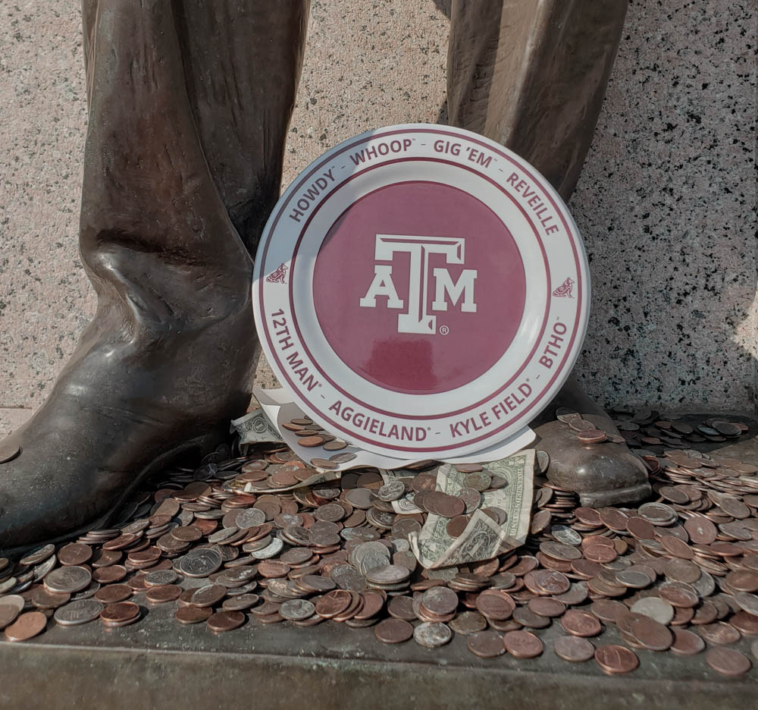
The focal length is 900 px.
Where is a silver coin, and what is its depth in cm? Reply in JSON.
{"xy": [78, 612], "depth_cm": 40.4}
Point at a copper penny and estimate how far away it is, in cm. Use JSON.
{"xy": [616, 659], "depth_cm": 37.6}
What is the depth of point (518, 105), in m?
0.57
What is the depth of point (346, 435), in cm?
50.9
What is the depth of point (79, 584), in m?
0.42
